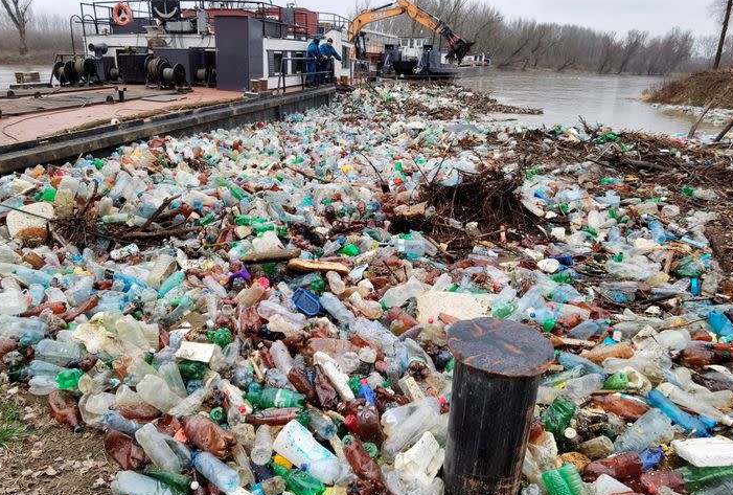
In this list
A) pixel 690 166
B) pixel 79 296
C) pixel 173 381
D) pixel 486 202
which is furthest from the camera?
pixel 690 166

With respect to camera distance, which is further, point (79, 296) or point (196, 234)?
point (196, 234)

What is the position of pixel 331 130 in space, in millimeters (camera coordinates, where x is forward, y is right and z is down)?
(11654, -801, -2696)

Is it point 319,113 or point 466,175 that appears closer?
point 466,175

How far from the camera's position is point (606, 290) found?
14.0 ft

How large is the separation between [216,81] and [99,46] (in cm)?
374

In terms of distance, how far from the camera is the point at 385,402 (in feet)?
8.17

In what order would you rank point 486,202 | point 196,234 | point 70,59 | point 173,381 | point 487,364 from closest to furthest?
point 487,364 < point 173,381 < point 196,234 < point 486,202 < point 70,59

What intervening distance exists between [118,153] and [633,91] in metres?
38.0

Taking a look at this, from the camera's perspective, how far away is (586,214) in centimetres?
616

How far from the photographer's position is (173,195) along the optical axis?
516 cm

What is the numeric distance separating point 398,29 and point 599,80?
34.9 meters

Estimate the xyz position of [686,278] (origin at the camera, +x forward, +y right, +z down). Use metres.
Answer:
(4.56, 2.84, 0.28)

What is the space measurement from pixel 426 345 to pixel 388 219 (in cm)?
254

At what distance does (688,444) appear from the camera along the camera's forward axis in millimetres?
2233

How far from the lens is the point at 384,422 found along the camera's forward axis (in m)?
2.29

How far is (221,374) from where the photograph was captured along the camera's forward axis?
263 centimetres

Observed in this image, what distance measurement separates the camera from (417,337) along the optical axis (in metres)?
3.13

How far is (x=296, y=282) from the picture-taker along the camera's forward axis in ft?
12.4

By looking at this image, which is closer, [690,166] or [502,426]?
[502,426]

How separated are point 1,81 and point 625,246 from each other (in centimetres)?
2650

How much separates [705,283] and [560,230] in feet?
4.82

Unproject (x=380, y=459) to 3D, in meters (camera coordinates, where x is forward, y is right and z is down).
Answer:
(2.18, 0.06, 0.92)
